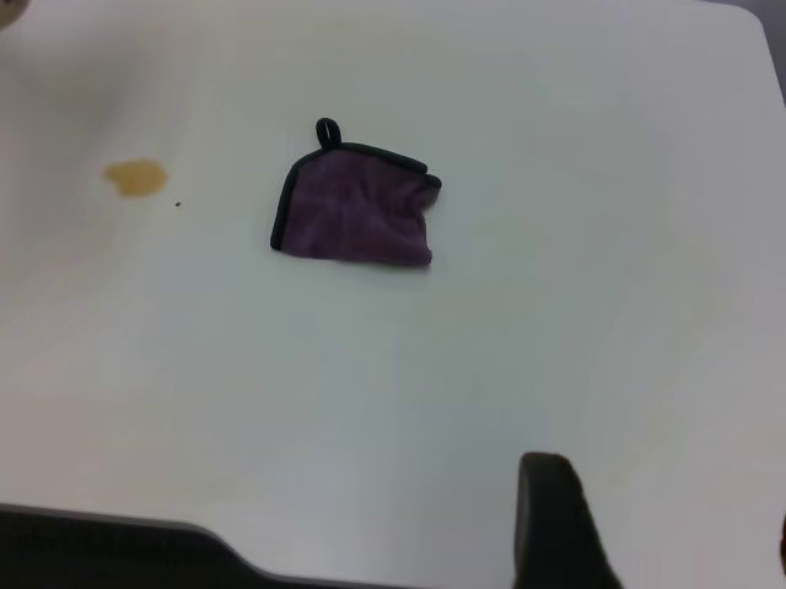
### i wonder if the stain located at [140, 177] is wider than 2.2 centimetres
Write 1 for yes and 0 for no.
1

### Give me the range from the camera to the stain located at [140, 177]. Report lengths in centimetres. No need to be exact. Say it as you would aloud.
Fifty-nine centimetres.

